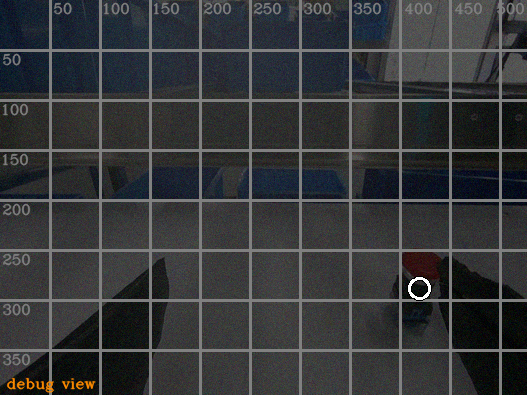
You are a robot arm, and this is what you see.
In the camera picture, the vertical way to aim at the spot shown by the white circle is down.
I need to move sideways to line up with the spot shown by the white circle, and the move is 12.1 cm to the right.
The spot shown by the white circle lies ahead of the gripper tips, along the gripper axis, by 14.1 cm.
